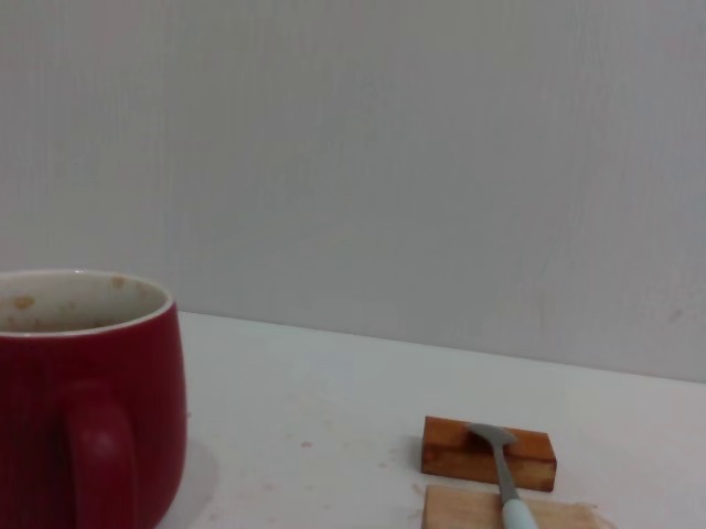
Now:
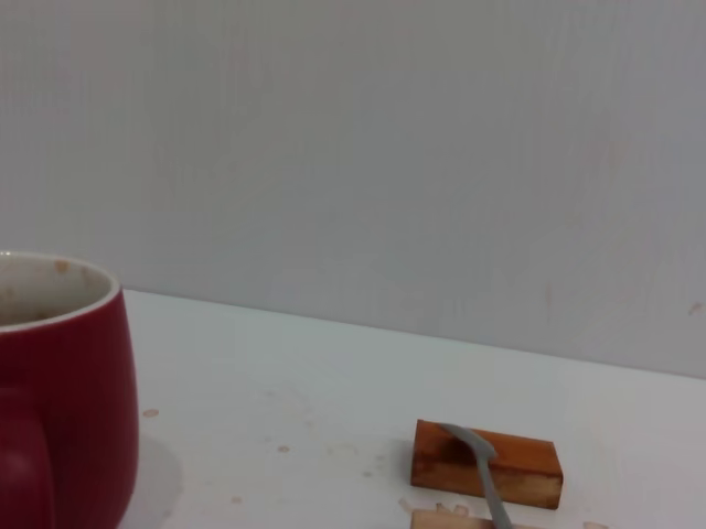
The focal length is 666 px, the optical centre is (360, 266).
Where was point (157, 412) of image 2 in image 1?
[190, 414]
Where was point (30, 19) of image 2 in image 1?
[61, 57]
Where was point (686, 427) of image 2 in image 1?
[670, 421]
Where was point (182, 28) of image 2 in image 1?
[202, 64]
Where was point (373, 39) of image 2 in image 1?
[377, 72]
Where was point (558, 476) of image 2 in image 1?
[552, 462]
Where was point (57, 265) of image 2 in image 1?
[114, 280]
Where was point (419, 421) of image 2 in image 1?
[428, 418]
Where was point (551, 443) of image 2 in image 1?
[545, 434]
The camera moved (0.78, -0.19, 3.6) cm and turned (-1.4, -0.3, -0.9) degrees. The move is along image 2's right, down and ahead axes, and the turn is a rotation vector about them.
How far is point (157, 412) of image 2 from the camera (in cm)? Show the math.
In image 1: (190, 414)
Lens distortion: small
With the camera's turn undone = (190, 414) rotated by (1.4, 0.3, 0.9) degrees = (192, 394)
Disparity in x = 192 - 157 = 35 px
Pixels from centre = 192 - 360 = -168 px
Depth = (focal length * move right - pixels from centre * move ahead) / disparity = (666 * 0.78 - (-168) * 3.6) / 35 = (519.48 - (-604.8)) / 35 = 1124.28 / 35 = 32.1 cm
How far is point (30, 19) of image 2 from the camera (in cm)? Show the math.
In image 1: (61, 57)
Lens distortion: small
With the camera's turn undone = (61, 57) rotated by (1.4, 0.3, 0.9) degrees = (66, 35)
Disparity in x = 66 - 30 = 36 px
Pixels from centre = 66 - 360 = -294 px
Depth = (focal length * move right - pixels from centre * move ahead) / disparity = (666 * 0.78 - (-294) * 3.6) / 36 = (519.48 - (-1058.4)) / 36 = 1577.88 / 36 = 43.8 cm
